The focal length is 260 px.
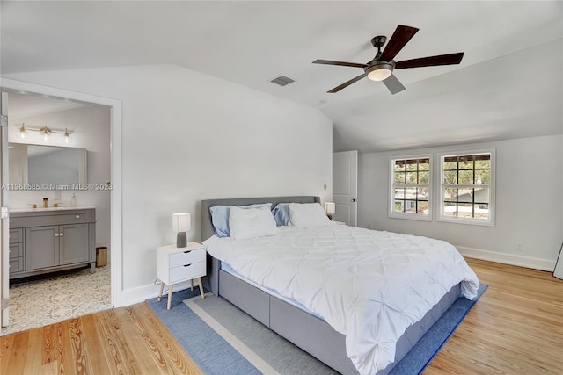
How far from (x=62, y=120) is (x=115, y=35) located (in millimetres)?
2989

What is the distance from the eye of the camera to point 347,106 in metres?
4.93

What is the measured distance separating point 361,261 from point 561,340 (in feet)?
6.35

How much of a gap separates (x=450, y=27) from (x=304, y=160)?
2961 millimetres

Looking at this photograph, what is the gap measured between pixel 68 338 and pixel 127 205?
1319mm

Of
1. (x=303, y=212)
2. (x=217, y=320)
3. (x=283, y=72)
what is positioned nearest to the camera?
(x=217, y=320)

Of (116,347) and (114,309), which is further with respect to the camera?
(114,309)

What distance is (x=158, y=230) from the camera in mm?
3166

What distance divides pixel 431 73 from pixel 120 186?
424 centimetres

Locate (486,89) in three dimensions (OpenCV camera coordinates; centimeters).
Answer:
(290, -140, 364)

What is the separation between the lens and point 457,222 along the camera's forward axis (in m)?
5.07

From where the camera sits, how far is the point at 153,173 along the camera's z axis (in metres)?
3.11

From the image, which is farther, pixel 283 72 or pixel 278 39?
pixel 283 72

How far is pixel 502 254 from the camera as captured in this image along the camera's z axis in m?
4.52

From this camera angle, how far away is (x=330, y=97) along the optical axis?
175 inches

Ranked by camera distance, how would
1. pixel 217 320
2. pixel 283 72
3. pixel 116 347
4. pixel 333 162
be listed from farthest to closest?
pixel 333 162
pixel 283 72
pixel 217 320
pixel 116 347

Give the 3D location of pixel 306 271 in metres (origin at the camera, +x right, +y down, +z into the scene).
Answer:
(0.20, 0.67, 2.04)

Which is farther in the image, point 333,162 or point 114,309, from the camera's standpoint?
point 333,162

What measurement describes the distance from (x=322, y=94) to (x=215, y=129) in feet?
6.19

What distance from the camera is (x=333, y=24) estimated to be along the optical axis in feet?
7.55

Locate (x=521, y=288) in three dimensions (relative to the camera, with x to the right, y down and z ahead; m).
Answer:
(3.18, 1.34, 3.40)

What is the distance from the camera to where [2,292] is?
233 centimetres

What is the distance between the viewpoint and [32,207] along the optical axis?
12.4 feet
